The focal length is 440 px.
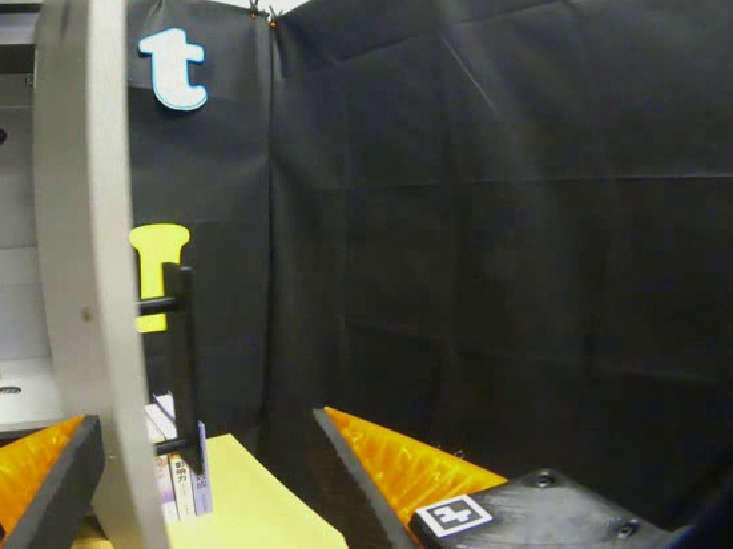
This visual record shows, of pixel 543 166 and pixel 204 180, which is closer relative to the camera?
pixel 543 166

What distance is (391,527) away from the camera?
0.279 ft

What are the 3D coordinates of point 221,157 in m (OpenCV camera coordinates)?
(-0.390, -0.375, 1.120)

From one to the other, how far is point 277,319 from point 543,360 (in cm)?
78.0

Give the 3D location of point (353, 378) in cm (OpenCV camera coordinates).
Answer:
(-2.2, 31.2, 113.5)

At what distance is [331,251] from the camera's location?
45.25 inches

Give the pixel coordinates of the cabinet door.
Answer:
(89,271)

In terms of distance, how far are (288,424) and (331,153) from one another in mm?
927

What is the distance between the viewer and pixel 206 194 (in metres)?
1.099

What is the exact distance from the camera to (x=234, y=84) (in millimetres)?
1128

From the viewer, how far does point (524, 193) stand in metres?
0.822

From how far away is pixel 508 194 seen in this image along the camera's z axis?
0.842 meters

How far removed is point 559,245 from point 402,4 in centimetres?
73.6

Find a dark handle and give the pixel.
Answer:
(182, 358)

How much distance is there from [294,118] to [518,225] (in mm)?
732

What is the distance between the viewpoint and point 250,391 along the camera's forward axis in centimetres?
127.4

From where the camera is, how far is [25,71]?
1.681 ft
